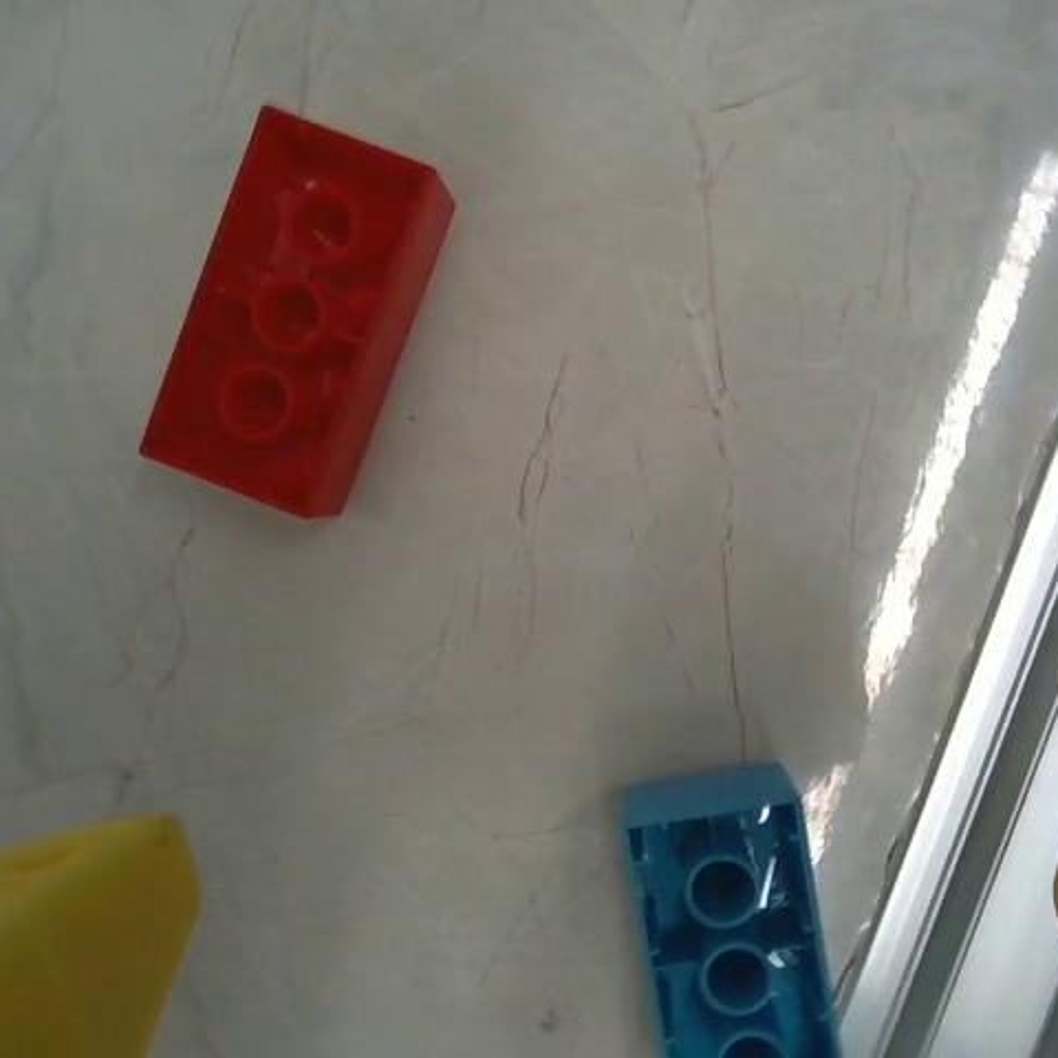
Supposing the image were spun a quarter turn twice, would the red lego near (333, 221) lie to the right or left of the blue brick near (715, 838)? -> right
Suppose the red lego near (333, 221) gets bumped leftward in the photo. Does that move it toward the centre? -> no
